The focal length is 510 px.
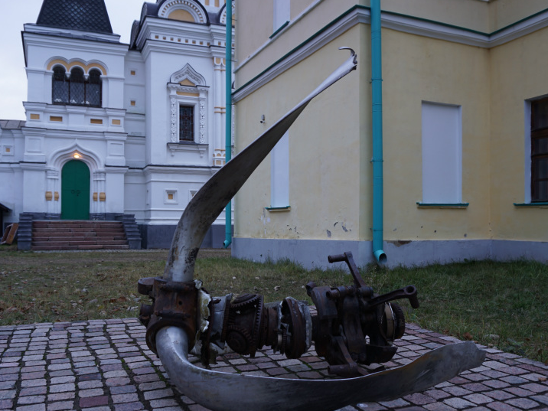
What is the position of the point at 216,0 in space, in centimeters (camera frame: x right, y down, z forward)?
(-285, -1021, 2568)

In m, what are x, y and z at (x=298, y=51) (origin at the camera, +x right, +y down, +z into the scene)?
(0.47, -2.89, 9.69)

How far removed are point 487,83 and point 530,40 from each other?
947mm

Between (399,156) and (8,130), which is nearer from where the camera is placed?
(399,156)

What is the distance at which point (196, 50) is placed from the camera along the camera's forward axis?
23.5 metres

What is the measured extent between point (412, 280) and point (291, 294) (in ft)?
5.61

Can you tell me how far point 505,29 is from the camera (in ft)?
29.1

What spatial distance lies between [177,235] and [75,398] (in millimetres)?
1092

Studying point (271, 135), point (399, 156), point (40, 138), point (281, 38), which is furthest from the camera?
point (40, 138)

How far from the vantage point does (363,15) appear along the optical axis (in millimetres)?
8113

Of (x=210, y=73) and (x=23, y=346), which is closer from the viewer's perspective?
(x=23, y=346)

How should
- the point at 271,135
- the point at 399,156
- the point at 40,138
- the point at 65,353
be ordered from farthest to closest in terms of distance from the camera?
1. the point at 40,138
2. the point at 399,156
3. the point at 65,353
4. the point at 271,135

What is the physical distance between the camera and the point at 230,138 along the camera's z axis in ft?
40.0

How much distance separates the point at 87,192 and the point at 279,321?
21110 millimetres

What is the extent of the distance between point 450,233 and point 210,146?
16.3 meters

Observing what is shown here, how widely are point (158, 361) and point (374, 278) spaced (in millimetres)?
4168

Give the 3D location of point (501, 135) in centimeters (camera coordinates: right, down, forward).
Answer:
(397, -121, 901)

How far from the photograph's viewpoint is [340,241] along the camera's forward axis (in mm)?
8227

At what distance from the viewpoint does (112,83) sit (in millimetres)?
22938

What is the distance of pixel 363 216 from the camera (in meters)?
7.95

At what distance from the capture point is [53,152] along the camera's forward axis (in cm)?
2178

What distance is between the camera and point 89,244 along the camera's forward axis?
19543 millimetres

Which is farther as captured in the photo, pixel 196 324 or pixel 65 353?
pixel 65 353
